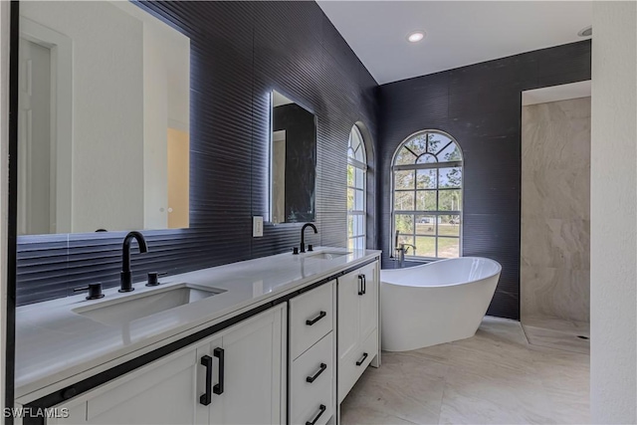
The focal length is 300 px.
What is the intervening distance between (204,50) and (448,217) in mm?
3188

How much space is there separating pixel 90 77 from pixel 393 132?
11.4 ft

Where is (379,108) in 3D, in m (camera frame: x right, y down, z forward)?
(0.81, -1.37, 3.99)

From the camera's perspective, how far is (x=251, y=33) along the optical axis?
5.85 feet

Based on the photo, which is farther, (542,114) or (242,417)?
(542,114)

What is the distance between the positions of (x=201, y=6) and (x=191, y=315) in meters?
1.43

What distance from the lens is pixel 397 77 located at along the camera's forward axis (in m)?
3.78

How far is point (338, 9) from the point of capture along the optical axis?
2553 mm

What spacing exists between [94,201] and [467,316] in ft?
9.34

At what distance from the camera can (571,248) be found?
11.3 ft

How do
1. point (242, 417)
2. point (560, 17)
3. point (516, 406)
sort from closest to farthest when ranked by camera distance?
point (242, 417) → point (516, 406) → point (560, 17)

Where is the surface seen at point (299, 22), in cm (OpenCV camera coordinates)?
(-15, -143, 227)

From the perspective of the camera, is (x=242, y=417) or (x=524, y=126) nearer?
(x=242, y=417)

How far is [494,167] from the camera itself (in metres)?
3.39

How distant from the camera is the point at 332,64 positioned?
280 centimetres

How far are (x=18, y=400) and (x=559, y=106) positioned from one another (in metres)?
4.67

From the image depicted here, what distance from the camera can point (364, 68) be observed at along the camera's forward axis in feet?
11.6

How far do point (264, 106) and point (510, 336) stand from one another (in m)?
2.99

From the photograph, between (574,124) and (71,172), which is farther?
(574,124)

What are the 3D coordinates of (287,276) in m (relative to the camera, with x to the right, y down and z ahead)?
(-0.14, 0.27, 1.30)

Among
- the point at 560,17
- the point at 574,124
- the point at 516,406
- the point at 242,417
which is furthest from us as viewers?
the point at 574,124

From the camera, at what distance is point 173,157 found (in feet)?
4.25

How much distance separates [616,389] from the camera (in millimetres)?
686
